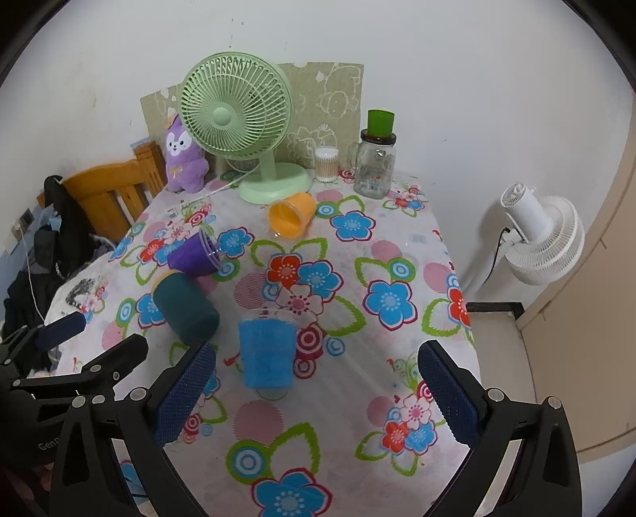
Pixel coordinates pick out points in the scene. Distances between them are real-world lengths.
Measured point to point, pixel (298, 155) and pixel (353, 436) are 61 cm apart.
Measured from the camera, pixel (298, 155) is 59 cm away.
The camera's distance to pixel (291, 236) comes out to 43 cm.
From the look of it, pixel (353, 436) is 23 cm from the camera.
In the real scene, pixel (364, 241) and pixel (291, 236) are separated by 13 cm, point to point.
